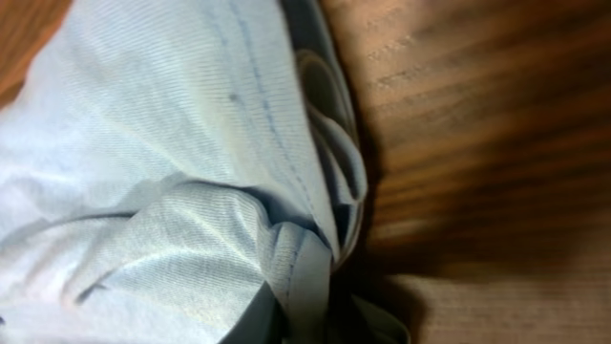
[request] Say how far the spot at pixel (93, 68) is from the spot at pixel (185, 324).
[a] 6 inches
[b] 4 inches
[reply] b
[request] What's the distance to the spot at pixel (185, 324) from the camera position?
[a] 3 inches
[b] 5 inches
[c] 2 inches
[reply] b
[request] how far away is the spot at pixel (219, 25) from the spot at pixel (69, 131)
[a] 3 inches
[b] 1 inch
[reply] a
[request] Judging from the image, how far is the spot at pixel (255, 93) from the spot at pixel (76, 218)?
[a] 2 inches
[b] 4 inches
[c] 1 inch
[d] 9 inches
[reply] b
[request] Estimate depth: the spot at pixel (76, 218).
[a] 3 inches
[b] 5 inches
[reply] b
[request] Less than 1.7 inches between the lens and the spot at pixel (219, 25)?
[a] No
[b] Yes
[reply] a
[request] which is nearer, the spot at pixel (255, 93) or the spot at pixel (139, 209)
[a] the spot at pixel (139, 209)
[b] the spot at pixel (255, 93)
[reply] b
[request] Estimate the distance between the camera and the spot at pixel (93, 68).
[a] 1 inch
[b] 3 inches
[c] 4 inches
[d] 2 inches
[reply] c
